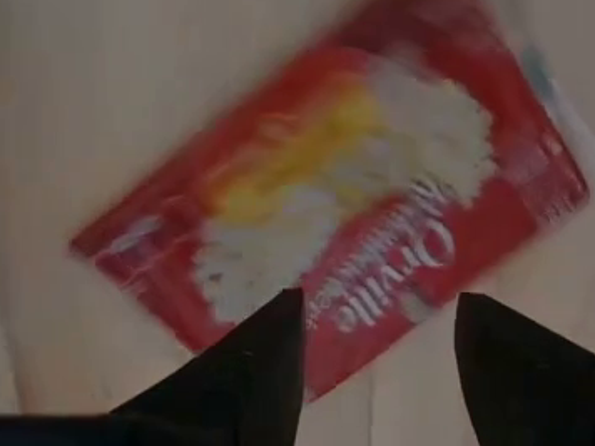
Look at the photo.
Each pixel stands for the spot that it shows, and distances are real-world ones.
the spot at pixel (171, 107) distance from the spot at pixel (335, 378): 11.8 cm
distance camera to the spot at pixel (500, 136): 19.4 cm
Euclidean distance the spot at pixel (104, 274) to the spot at pixel (273, 313): 11.9 cm
the spot at pixel (500, 136) distance from the spot at pixel (19, 263): 17.4 cm
closest to lens, the spot at pixel (335, 378) or the spot at pixel (171, 107): the spot at pixel (171, 107)
the spot at pixel (320, 383) camera range: 21.0 cm
viewer distance to the spot at pixel (104, 274): 19.4 cm
the spot at pixel (273, 313) depth value: 9.3 cm
